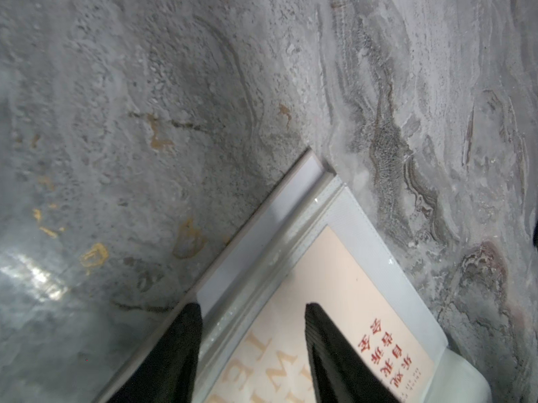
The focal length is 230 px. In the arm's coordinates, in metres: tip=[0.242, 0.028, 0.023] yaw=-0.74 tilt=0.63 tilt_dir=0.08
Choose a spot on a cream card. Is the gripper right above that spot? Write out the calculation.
Cream card: at (265, 374)
Going straight down, the gripper lands at: (248, 310)
Offset right in the image: about 0.008 m
Offset up in the image: about -0.029 m
Image right, in the arm's axes = (cos(yaw), sin(yaw)) = (cos(-0.74), sin(-0.74)) = (0.738, -0.674)
Image up, in the arm's axes = (-sin(yaw), cos(yaw)) = (0.674, 0.738)
Move = offset right * image right + offset up * image up = 0.008 * (0.738, -0.674) + (-0.029) * (0.674, 0.738) = (-0.014, -0.027) m
Goal = tip + move = (0.242, 0.028) + (-0.014, -0.027) = (0.228, 0.001) m
Distance to move = sqrt((-0.014)^2 + (-0.027)^2) = 0.030 m
Lined up (within 0.02 m)? 0.030 >= 0.02, so no
